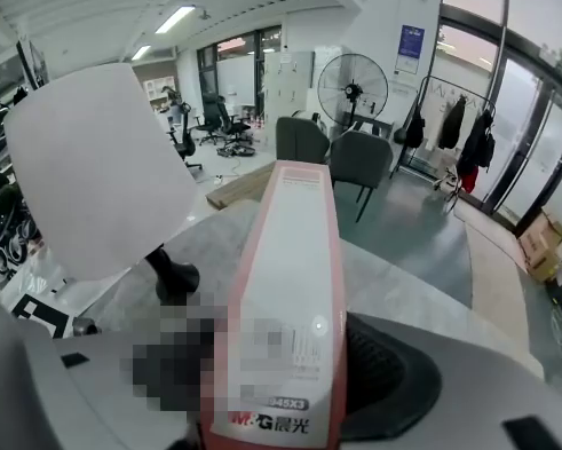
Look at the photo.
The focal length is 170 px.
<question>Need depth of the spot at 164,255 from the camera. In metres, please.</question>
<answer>Maybe 0.268 m.</answer>
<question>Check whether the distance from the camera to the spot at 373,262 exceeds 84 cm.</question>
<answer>no</answer>
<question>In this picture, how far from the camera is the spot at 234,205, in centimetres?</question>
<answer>Estimated at 50.7 cm.</answer>
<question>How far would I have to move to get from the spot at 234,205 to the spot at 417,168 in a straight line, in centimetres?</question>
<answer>Somewhere around 317.6 cm.</answer>
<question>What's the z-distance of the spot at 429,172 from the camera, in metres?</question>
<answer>It's 2.274 m away.</answer>
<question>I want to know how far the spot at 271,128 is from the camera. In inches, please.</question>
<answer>I'd estimate 118.3 in.</answer>
